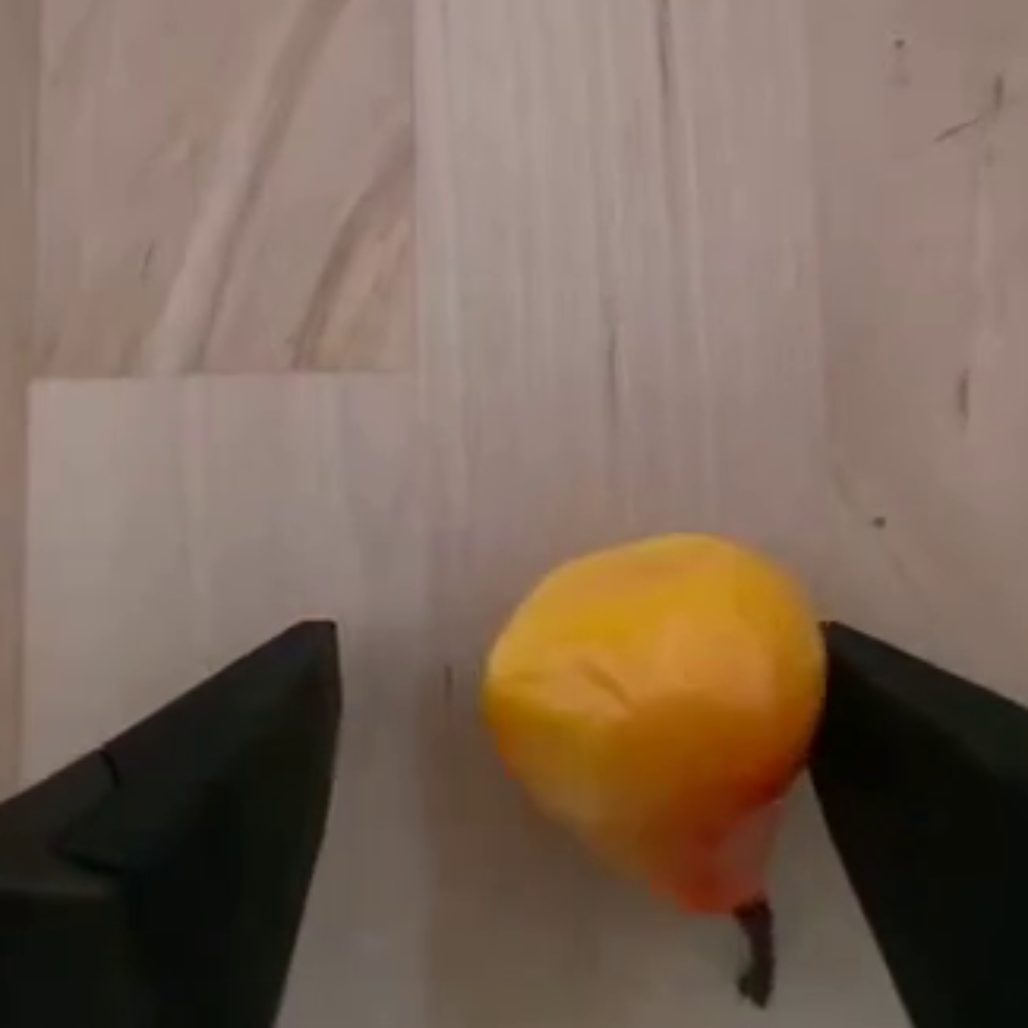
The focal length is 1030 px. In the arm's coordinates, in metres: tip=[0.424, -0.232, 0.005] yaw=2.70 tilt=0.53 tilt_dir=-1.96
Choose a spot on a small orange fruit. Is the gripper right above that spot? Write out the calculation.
Small orange fruit: at (660, 714)
Going straight down, the gripper lands at: (575, 676)
Offset right in the picture ≈ 0.006 m
Offset up in the picture ≈ -0.003 m
Picture right, in the arm's axes = (cos(yaw), sin(yaw)) = (cos(2.70), sin(2.70)) = (-0.904, 0.427)
Picture up, in the arm's axes = (-sin(yaw), cos(yaw)) = (-0.427, -0.904)
Move = offset right × picture right + offset up × picture up = 0.006 × (-0.904, 0.427) + (-0.003) × (-0.427, -0.904) = (-0.004, 0.005) m
Target = tip + move = (0.424, -0.232) + (-0.004, 0.005) = (0.420, -0.227) m
Distance to move = √((-0.004)² + 0.005²) = 0.006 m
Lined up (within 0.02 m)? 0.006 < 0.02, so yes
